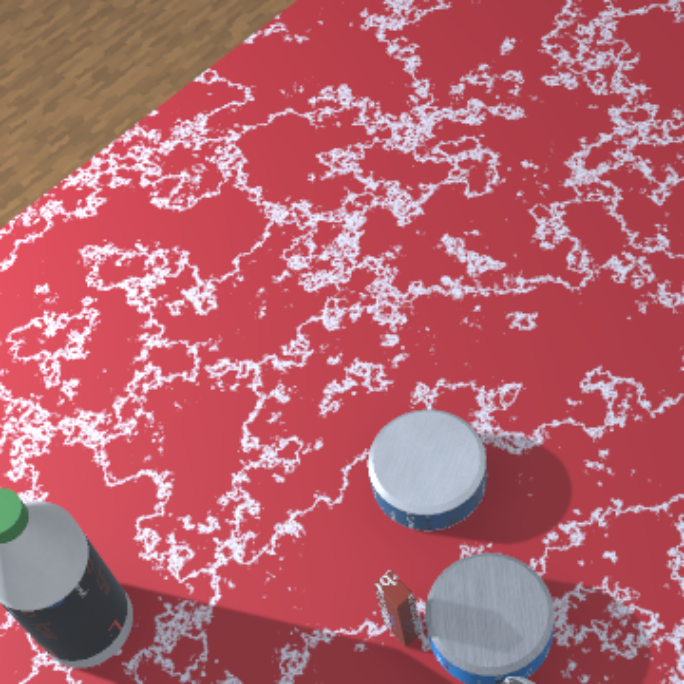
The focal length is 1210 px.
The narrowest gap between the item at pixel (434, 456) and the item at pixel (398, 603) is 6.0 centimetres.
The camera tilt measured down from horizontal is 55°.
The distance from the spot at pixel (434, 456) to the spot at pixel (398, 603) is 13.1 centimetres.
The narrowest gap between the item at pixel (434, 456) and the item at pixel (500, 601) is 3.7 centimetres.
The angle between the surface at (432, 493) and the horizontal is 0°.
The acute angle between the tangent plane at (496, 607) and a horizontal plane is 0°.
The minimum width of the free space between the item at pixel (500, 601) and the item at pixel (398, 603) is 0.5 centimetres.
